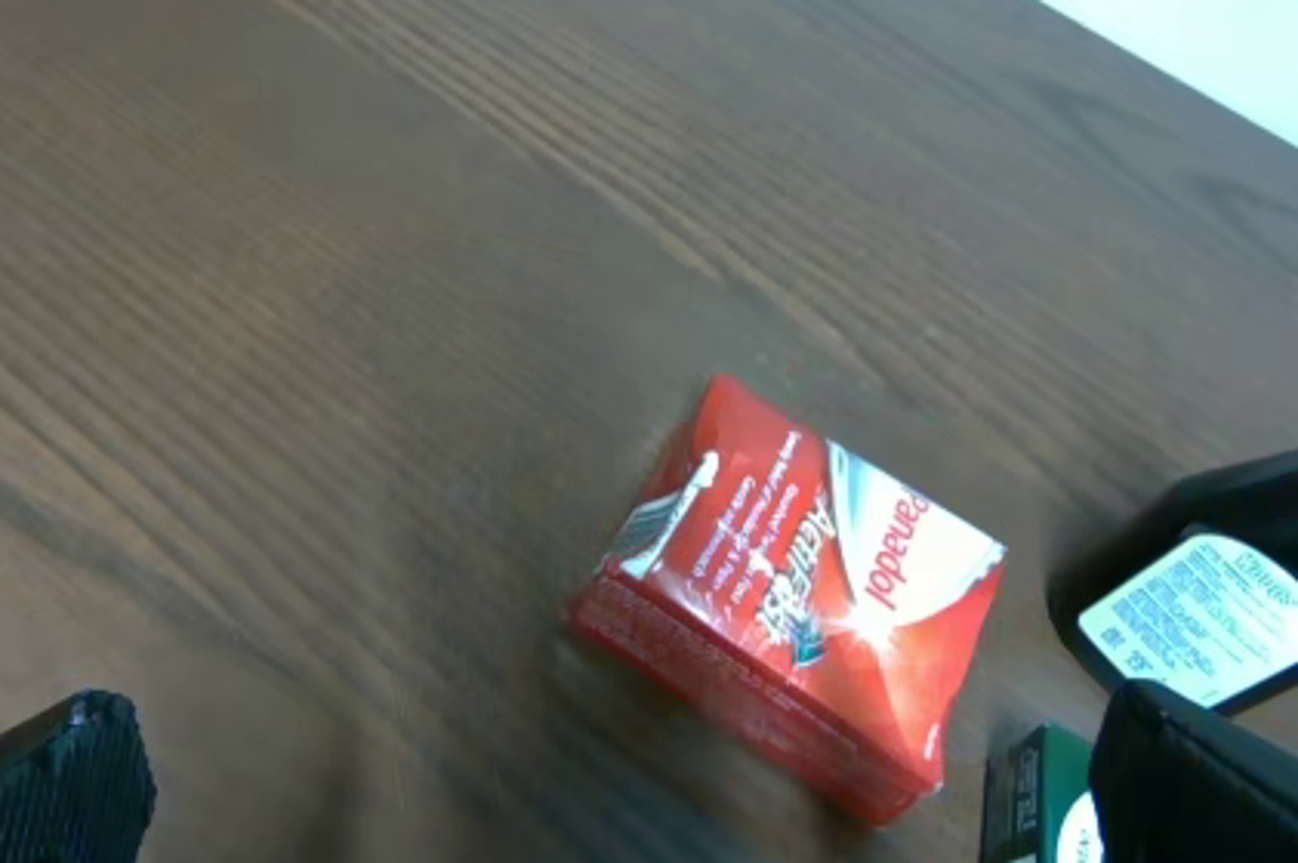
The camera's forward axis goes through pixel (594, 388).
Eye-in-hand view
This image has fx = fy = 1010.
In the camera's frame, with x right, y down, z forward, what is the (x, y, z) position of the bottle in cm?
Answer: (15.0, 4.9, 23.2)
